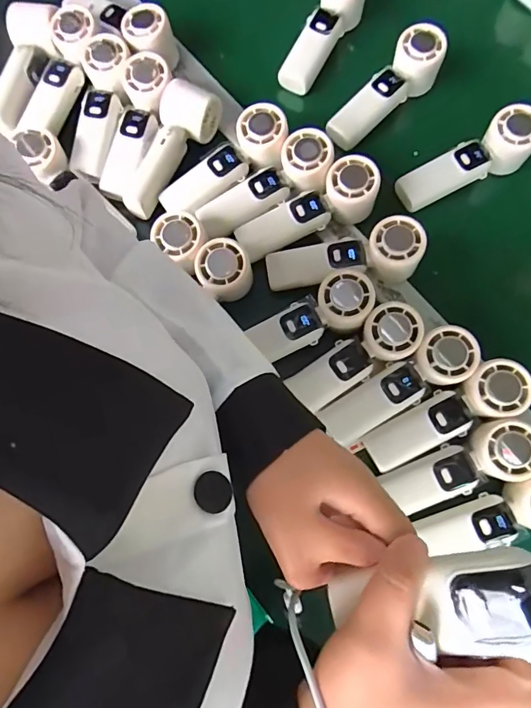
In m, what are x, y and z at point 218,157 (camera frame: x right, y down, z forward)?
(-0.053, -0.223, 0.505)

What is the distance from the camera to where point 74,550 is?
0.147 m

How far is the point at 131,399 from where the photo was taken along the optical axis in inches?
7.23

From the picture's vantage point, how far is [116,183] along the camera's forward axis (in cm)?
50.6

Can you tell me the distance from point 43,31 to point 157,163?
23.4 centimetres

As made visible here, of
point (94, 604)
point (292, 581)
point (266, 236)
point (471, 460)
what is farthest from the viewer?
point (266, 236)

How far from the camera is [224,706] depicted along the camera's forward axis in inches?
7.12

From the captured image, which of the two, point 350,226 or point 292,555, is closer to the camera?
point 292,555

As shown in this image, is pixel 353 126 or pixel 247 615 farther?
pixel 353 126

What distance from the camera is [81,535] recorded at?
0.482 feet

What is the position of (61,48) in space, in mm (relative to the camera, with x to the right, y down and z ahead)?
(-246, -367, 537)

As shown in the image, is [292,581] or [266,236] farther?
[266,236]

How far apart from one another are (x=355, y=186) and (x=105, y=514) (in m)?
0.428

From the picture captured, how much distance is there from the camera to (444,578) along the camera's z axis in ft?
0.695

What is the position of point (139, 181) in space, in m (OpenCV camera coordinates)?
(-0.141, -0.194, 0.501)

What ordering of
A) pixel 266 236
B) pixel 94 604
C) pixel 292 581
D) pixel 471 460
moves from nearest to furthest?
pixel 94 604
pixel 292 581
pixel 471 460
pixel 266 236

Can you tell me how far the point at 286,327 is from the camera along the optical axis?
18.11 inches

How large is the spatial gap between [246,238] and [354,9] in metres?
0.336

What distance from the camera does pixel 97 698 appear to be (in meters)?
0.137

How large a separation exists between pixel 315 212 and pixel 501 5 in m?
0.459

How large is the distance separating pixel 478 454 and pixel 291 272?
0.262m

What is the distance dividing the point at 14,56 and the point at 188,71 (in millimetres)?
208

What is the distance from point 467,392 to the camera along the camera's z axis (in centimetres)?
43.3
